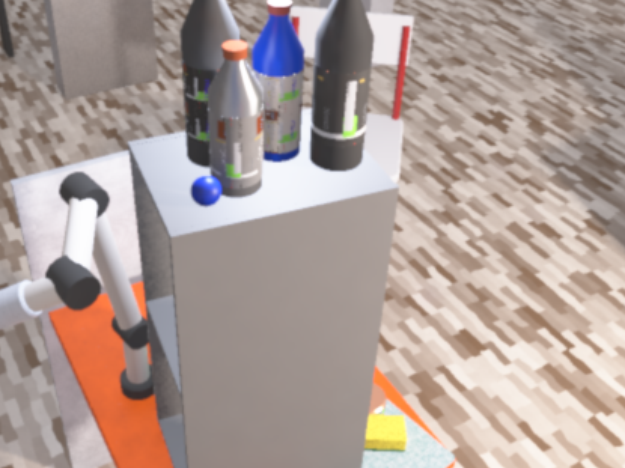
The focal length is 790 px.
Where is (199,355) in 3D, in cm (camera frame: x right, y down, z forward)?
(-15.8, 17.0, 110.5)

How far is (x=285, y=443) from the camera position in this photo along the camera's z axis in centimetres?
130.9

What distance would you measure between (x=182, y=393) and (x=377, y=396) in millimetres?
516

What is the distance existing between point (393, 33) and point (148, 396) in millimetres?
1629

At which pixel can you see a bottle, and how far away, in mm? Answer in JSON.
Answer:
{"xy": [342, 71], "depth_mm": 996}

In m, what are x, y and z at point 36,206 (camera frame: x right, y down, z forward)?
(-0.577, -0.056, 1.623)

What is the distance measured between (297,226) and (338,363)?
30.1 centimetres

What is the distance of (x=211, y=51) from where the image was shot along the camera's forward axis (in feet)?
3.21

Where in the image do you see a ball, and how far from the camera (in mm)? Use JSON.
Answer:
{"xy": [205, 191], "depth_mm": 986}

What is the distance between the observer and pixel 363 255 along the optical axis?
3.671 ft

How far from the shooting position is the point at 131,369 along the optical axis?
4.953 ft

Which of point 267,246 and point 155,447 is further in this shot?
point 155,447

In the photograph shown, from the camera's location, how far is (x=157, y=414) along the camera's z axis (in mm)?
1491

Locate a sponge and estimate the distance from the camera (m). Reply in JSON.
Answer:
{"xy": [386, 434], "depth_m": 1.470}

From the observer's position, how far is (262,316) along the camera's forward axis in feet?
3.64

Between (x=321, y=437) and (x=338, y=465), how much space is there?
0.339ft

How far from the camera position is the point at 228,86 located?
3.091 ft

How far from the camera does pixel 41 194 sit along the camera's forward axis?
5.292ft
